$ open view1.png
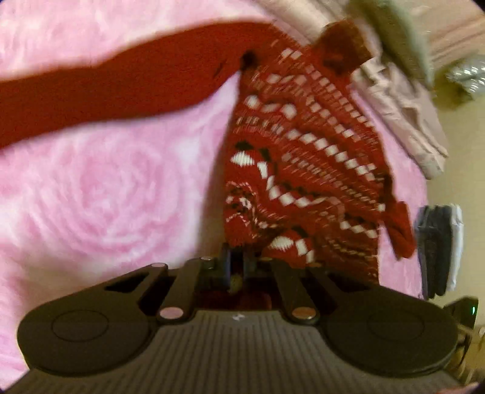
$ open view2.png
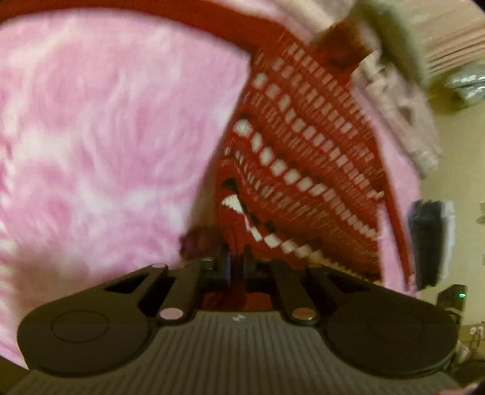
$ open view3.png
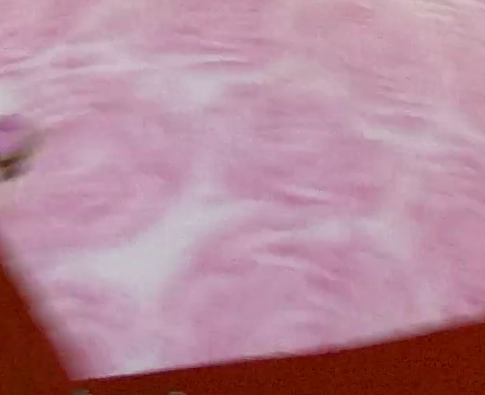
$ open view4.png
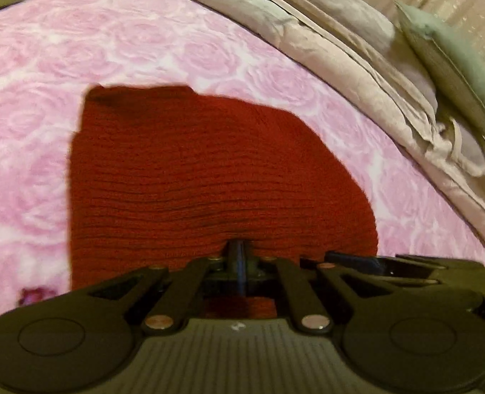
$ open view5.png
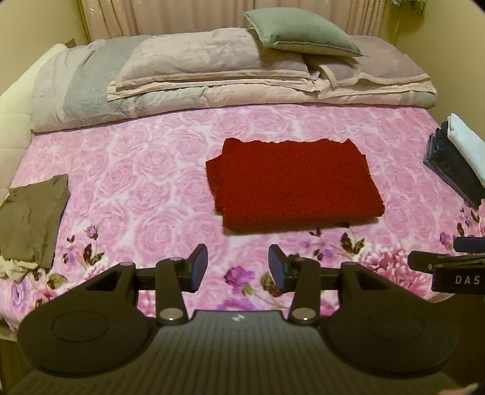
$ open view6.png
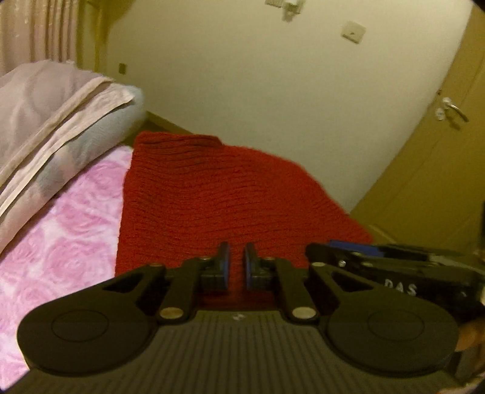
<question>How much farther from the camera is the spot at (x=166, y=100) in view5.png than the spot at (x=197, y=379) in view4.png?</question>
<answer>66.2 centimetres</answer>
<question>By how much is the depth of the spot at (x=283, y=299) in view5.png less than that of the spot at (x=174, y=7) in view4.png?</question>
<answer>6.5 centimetres</answer>
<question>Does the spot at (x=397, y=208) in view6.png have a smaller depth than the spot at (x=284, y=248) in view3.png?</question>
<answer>No</answer>
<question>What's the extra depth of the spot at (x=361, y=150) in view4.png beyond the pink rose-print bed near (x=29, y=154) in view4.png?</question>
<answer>25.6 centimetres</answer>
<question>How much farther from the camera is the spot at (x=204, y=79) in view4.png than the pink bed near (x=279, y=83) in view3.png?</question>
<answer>6.5 centimetres</answer>
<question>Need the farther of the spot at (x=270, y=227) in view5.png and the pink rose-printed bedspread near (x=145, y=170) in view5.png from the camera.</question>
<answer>The pink rose-printed bedspread near (x=145, y=170) in view5.png</answer>
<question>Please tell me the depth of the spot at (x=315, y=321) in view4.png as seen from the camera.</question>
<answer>6.2 centimetres</answer>
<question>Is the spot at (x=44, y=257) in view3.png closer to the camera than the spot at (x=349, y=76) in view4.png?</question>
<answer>Yes</answer>
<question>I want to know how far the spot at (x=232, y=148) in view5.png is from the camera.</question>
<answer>62.3 centimetres</answer>
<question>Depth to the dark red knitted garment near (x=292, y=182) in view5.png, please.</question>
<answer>54.4 centimetres</answer>
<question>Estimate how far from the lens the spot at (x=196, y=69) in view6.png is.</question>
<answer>118.6 centimetres</answer>
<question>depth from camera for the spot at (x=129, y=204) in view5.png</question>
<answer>55.2 centimetres</answer>
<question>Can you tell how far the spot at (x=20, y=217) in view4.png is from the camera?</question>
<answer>19.9 centimetres</answer>
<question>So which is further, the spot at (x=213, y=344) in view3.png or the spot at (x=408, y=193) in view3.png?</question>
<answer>The spot at (x=408, y=193) in view3.png</answer>
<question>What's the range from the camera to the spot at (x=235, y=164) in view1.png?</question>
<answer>18.6 centimetres</answer>
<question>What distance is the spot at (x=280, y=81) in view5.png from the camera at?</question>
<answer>71.9 centimetres</answer>
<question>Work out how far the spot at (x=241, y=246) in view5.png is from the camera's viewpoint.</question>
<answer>49.1 centimetres</answer>
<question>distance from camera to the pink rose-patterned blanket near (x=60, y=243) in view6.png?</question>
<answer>35.8 centimetres</answer>
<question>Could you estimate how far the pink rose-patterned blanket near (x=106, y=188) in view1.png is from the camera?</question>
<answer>15.8 centimetres</answer>
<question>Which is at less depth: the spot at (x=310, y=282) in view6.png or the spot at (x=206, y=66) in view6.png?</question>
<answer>The spot at (x=310, y=282) in view6.png</answer>
